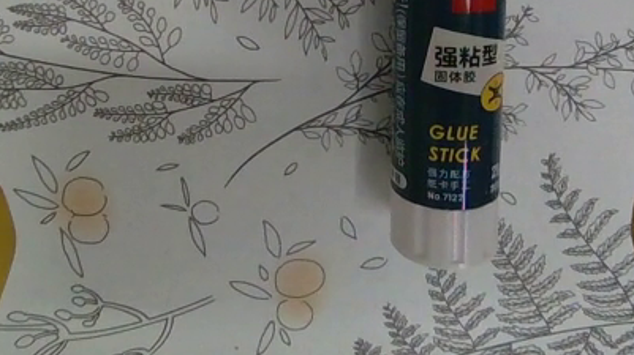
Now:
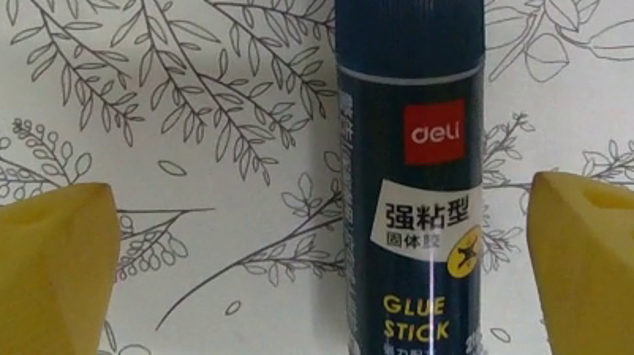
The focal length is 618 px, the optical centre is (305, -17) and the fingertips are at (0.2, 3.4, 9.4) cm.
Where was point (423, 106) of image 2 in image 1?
out of view
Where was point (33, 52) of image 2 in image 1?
out of view
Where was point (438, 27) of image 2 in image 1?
out of view
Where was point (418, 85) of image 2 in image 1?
out of view
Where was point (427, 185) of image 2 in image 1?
[468, 30]
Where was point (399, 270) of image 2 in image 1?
[444, 102]
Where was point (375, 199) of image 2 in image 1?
[426, 45]
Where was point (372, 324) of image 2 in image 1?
[417, 157]
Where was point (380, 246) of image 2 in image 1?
[428, 84]
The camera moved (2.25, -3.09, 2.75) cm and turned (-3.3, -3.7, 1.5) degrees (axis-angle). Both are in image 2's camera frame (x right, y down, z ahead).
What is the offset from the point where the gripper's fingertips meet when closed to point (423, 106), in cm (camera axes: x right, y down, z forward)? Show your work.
Same point in image 1: out of view, so can't triangulate
Depth by eye ≈ 9.6 cm
Right of the camera = (x - centre x) · depth / focal length = (423 - 305) · 9.6 / 618 = 1.8 cm
Down from the camera = (y - centre y) · depth / focal length = (106 - (-17)) · 9.6 / 618 = 1.9 cm
From the fingertips = (right, down, depth) - fingertips = (1.8, 1.9, 9.6) - (0.2, 3.4, 9.4) = (1.6, -1.5, 0.2) cm
Between the fingers? maybe
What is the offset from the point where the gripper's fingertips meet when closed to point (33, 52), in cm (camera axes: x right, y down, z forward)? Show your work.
Same point in image 1: out of view, so can't triangulate
Depth by eye ≈ 11.7 cm
Right of the camera = (x - centre x) · depth / focal length = (33 - 305) · 11.7 / 618 = -5.1 cm
Down from the camera = (y - centre y) · depth / focal length = (52 - (-17)) · 11.7 / 618 = 1.3 cm
From the fingertips = (right, down, depth) - fingertips = (-5.1, 1.3, 11.7) - (0.2, 3.4, 9.4) = (-5.3, -2.1, 2.3) cm
Between the fingers? no
